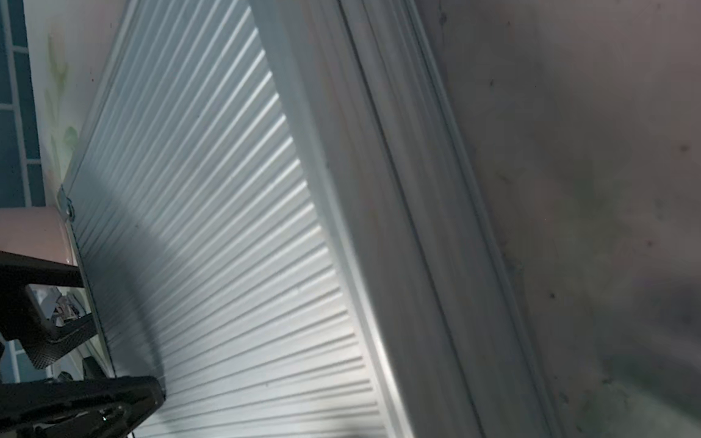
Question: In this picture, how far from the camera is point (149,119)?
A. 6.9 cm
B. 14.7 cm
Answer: B

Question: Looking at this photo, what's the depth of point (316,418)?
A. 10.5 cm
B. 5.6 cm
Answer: A

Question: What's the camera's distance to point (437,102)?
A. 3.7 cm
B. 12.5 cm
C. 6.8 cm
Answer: B

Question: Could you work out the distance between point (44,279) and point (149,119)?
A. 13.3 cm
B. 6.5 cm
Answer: A

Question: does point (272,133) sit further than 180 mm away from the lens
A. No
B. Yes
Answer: A

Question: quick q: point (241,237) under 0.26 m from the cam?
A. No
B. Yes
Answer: B

